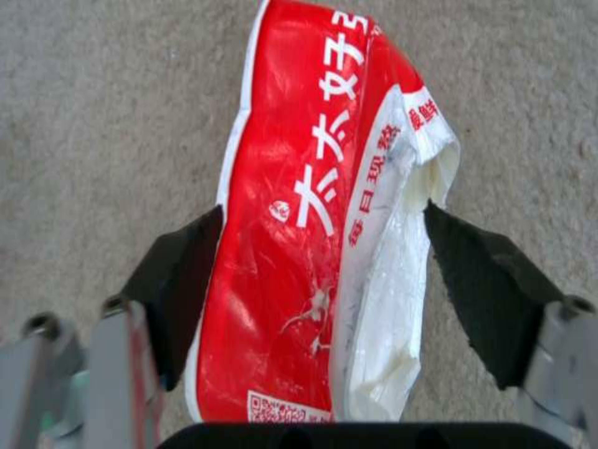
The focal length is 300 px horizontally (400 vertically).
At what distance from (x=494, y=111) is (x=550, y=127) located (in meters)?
0.025

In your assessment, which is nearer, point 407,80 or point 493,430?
point 493,430

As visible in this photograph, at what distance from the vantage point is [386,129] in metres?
0.111

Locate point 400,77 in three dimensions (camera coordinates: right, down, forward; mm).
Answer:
(40, -44, 121)

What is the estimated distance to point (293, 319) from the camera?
0.128 m

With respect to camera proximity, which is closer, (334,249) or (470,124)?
(334,249)

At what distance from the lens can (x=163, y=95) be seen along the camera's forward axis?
16.8 cm

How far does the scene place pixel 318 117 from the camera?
0.133 meters

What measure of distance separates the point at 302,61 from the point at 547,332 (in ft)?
0.375

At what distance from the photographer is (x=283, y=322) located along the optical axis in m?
0.129

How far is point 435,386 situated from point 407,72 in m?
0.107

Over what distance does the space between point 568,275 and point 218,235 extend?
6.26 inches

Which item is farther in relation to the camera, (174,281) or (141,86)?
(141,86)

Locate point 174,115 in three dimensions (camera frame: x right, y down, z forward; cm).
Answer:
(-6.9, -4.5, 16.6)

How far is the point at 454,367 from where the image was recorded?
0.141 meters

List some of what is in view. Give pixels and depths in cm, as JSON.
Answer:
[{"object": "red wrapper", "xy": [293, 237], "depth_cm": 13.2}]

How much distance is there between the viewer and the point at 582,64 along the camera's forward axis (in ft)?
0.469

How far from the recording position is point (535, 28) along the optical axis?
0.480ft
